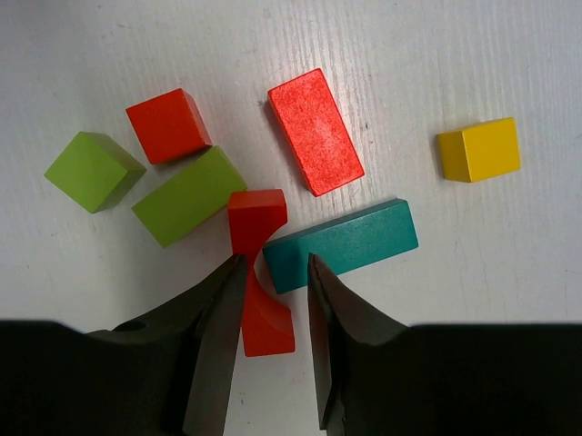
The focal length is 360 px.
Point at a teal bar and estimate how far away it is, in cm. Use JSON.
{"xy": [370, 235], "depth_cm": 17.6}
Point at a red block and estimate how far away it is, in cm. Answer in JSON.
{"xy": [304, 104], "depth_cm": 15.0}
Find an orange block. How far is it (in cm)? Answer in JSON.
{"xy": [257, 213], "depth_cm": 14.1}
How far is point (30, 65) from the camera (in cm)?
16.1
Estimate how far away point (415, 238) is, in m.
0.177
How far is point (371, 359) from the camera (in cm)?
4.6
